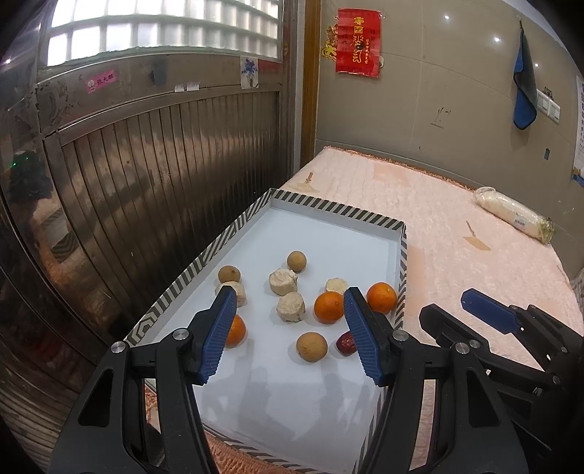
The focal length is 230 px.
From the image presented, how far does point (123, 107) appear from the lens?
20.3cm

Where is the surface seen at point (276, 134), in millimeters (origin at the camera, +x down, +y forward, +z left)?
(-330, 659, 38)

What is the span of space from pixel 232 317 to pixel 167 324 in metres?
0.145

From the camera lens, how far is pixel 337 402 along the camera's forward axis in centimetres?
15.4

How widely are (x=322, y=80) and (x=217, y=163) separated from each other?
567 mm

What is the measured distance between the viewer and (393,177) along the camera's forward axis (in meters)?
0.537

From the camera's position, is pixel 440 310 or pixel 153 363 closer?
pixel 153 363

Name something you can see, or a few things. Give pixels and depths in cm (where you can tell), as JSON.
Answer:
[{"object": "metal door", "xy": [163, 163], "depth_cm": 32.2}, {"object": "wrapped white roll", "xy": [510, 213]}]

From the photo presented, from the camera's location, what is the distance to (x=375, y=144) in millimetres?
760

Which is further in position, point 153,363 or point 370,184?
point 370,184

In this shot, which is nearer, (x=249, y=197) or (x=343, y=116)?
(x=249, y=197)

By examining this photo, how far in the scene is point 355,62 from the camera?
593 millimetres

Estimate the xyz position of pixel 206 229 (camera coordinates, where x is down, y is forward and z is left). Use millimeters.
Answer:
(-20, 488, 188)

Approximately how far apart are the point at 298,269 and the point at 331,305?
7.3cm

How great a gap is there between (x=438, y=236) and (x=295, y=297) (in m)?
0.300

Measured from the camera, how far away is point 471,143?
1.875 feet

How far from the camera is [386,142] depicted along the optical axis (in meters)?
0.737

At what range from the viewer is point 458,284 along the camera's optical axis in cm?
25.7
